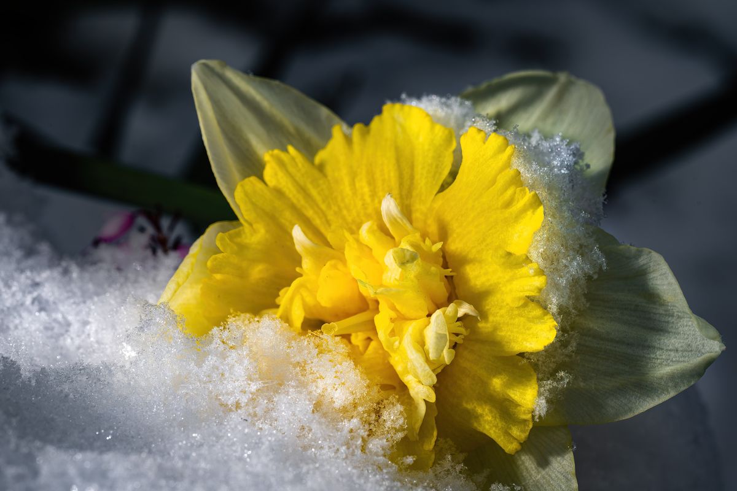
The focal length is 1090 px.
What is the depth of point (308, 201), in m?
0.139
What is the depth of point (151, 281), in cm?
15.8
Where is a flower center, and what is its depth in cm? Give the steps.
Position in the image: (382, 299)
Opposite edges: (294, 228), (453, 356)
Size in pixels = sqrt((453 - 294)**2 + (356 - 228)**2) = 204 px
Real size ~ 2.4 cm
Distance = focal length * real size / size in pixels = 1090 * 2.4 / 204 = 12.8 cm
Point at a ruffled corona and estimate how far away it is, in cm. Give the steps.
Position in the image: (392, 272)
Opposite edges: (239, 186), (542, 348)
Size in pixels = sqrt((542 - 239)**2 + (348 - 186)**2) = 344 px
Real size ~ 4.2 cm
Distance = focal length * real size / size in pixels = 1090 * 4.2 / 344 = 13.3 cm
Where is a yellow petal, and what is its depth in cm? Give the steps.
Position in the image: (494, 247)
Opposite edges: (471, 128), (513, 353)
Size in pixels = sqrt((513 - 471)**2 + (353 - 128)**2) = 229 px
Real size ~ 2.7 cm
Distance = focal length * real size / size in pixels = 1090 * 2.7 / 229 = 12.9 cm
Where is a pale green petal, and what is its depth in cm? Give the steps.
Position in the image: (631, 340)
Opposite edges: (597, 423), (664, 261)
Size in pixels = sqrt((664 - 597)**2 + (423 - 261)**2) = 175 px
Real size ~ 2.1 cm
Distance = focal length * real size / size in pixels = 1090 * 2.1 / 175 = 13.1 cm
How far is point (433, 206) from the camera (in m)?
0.135
